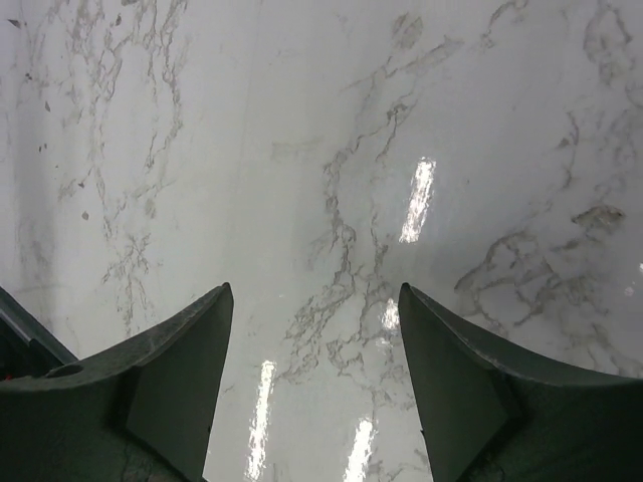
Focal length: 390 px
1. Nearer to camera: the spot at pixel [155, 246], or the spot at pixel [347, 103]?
spot at pixel [347, 103]
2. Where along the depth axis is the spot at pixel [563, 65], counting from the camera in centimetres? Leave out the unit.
12.4
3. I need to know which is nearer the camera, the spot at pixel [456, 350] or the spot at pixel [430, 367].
spot at pixel [456, 350]
